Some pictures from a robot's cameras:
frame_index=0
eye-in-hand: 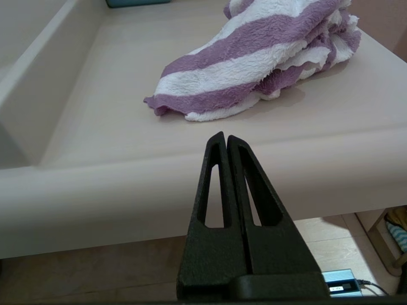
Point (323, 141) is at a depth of 20.5 cm.
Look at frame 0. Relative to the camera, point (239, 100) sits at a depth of 22.9 cm.
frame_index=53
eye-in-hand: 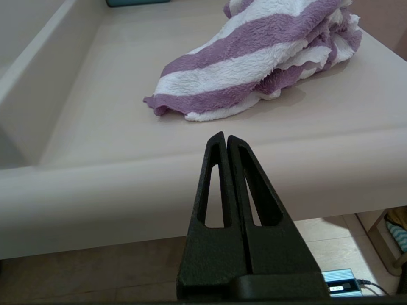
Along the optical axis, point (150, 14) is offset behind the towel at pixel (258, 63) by 21.4 cm.
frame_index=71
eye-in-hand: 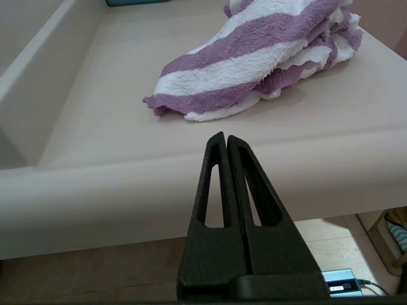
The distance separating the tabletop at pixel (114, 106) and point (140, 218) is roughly 11.9 cm.
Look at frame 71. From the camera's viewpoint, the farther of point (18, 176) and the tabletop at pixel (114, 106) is the tabletop at pixel (114, 106).
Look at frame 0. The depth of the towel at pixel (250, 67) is 21.0 cm.
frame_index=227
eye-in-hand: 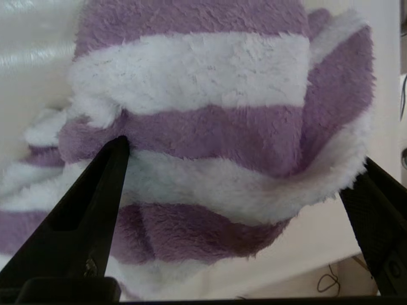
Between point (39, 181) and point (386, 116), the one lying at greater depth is point (386, 116).
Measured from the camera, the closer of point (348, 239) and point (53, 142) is point (53, 142).
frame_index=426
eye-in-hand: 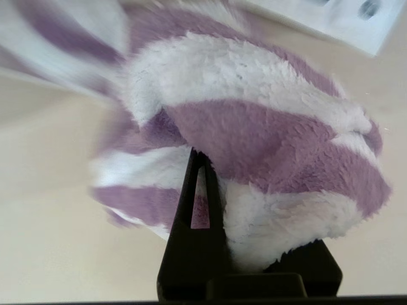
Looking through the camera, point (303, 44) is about 20.2 cm away.
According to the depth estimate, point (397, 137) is 20.4 cm from the camera.
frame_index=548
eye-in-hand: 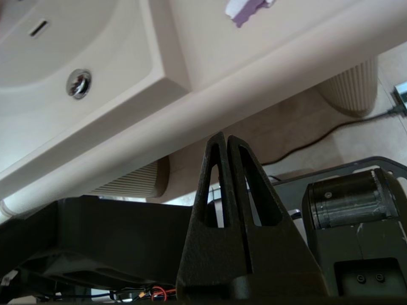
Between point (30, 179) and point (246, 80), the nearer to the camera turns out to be point (246, 80).
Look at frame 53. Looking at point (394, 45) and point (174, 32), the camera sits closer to point (174, 32).
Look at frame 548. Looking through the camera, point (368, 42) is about 26.9 cm away.
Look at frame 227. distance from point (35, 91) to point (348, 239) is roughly 22.4 cm
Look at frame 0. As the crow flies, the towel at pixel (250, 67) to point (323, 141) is 8.0 cm.
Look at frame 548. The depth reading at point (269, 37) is 32.6 cm.
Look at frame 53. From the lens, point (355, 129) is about 21.5 cm away.
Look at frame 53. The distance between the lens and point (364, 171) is 20.0 cm.
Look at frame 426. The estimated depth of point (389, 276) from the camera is 21.4 cm.
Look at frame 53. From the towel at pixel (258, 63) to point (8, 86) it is 18.7 cm.
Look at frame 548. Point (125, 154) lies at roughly 41.0 cm from the camera.
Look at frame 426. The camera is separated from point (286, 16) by 20.1 cm.
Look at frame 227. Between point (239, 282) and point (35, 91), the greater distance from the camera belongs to point (239, 282).
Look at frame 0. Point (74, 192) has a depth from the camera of 19.2 cm.
